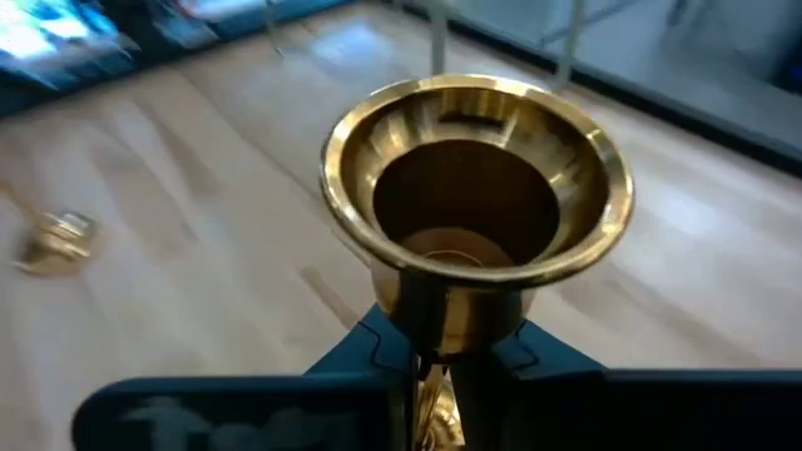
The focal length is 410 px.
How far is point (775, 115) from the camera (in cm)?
173.2
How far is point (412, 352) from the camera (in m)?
0.066
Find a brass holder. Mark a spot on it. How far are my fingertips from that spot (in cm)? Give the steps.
Where the fingertips would meet: at (438, 292), depth ≈ 10.9 cm
Brass holder: at (57, 243), depth ≈ 33.2 cm
Ahead = object depth - fingertip depth = 33.2 - 10.9 = 22.3 cm
Right of the fingertips ≈ -29.2 cm
Down from the fingertips ≈ -0.2 cm
Distance = sqrt(ahead^2 + right^2 + down^2) = sqrt(22.3^2 + (-29.2)^2 + (-0.2)^2) = 36.7 cm
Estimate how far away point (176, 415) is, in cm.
3.4
